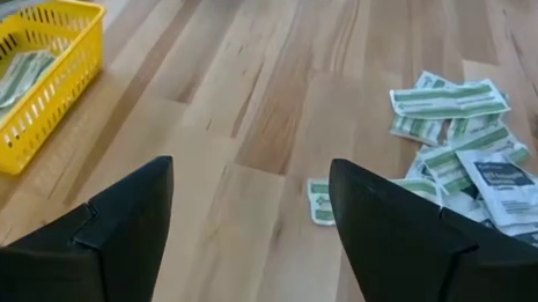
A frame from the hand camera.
tool tip to the green-white strip packet at pixel (x=420, y=130):
0.233 meters
gripper advance to level with the thin white packet at pixel (x=520, y=200):
0.115 meters
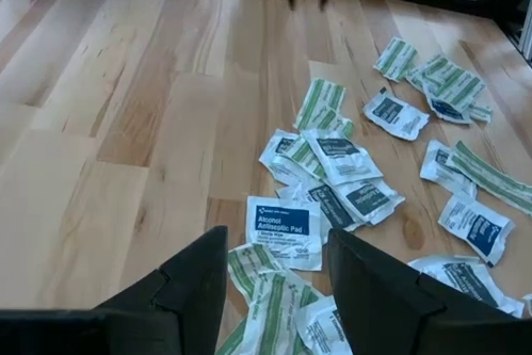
tool tip to the blue label at pixel (x=276, y=219):
0.130 meters
gripper advance to level with the white antiseptic pad packet at pixel (x=468, y=219):
0.151 meters
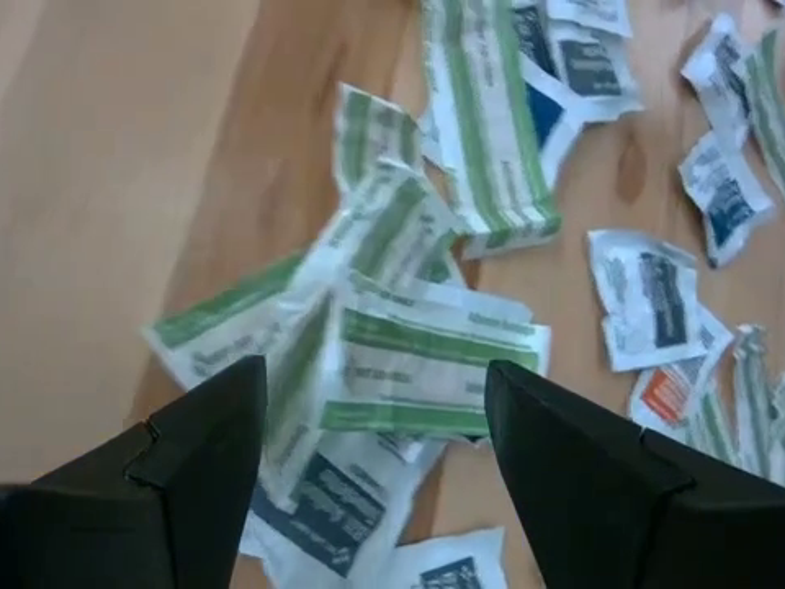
tool tip to the green-white strip packet at pixel (x=421, y=346):
0.034 meters
gripper advance to level with the green-striped bandage packet at pixel (x=504, y=206):
0.070 meters
